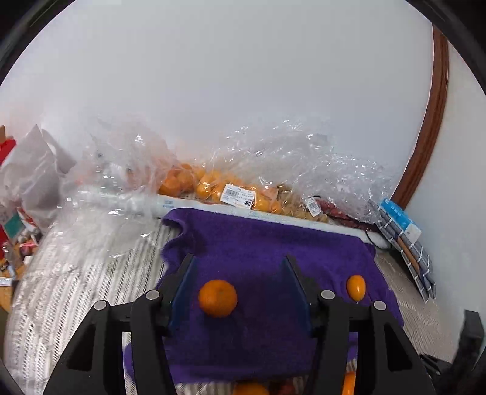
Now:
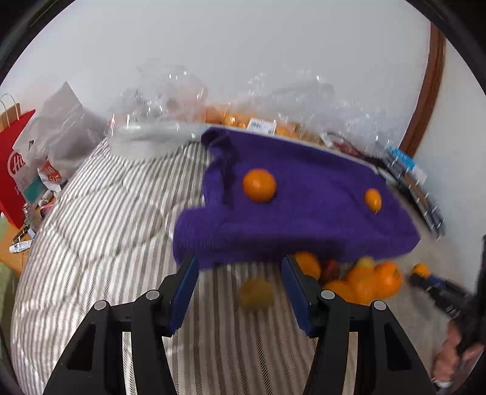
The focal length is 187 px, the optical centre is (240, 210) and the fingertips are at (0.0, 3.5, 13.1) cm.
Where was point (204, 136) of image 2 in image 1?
[165, 220]
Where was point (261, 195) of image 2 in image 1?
[217, 311]
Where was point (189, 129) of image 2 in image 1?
[151, 207]
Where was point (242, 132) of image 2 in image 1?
[211, 211]
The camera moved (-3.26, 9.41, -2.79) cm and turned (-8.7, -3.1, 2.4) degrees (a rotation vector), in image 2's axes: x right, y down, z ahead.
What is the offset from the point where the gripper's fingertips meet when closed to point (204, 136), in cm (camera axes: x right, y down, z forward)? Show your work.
Match in image 1: (165, 220)
Lens distortion: too large to triangulate
Depth ≈ 26.0 cm
Right of the camera ≈ -5.4 cm
Down from the camera ≈ -11.0 cm
Offset = (right, down, depth) - fingertips = (-5.4, -11.0, 26.0) - (0.0, 3.5, 13.1) = (-5.4, -14.5, 12.9) cm
Would the fingertips close on that exact spot? no
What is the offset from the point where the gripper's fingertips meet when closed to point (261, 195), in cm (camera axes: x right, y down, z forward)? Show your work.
Match in image 1: (217, 311)
Lens distortion: too large to triangulate
Depth ≈ 21.0 cm
Right of the camera = (x - centre x) * depth / focal length = (261 - 240) * 21.0 / 187 = 2.4 cm
Down from the camera = (y - centre y) * depth / focal length = (195 - 210) * 21.0 / 187 = -1.7 cm
Offset = (right, down, depth) - fingertips = (2.4, -1.7, 21.0) - (0.0, 3.5, 13.1) = (2.4, -5.2, 7.9) cm
Would the fingertips close on that exact spot? no
